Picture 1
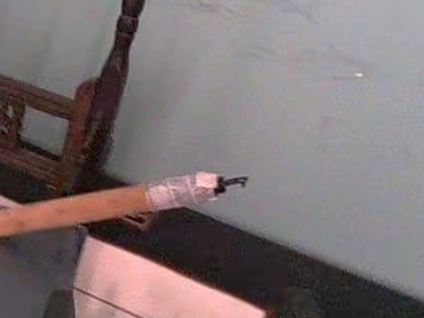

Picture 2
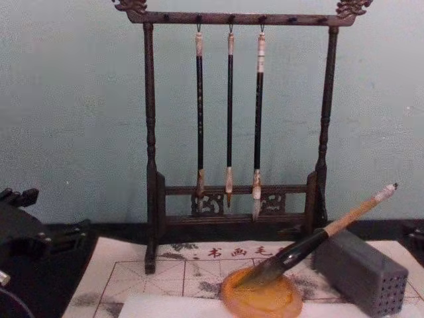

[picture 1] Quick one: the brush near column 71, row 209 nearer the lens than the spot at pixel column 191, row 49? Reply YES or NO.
YES

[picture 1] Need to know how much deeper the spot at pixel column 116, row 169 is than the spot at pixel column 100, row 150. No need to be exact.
15 centimeters

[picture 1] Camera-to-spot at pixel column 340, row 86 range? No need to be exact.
39 centimeters

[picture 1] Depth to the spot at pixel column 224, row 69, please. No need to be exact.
41 centimeters

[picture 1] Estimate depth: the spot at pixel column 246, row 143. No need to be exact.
43 centimeters

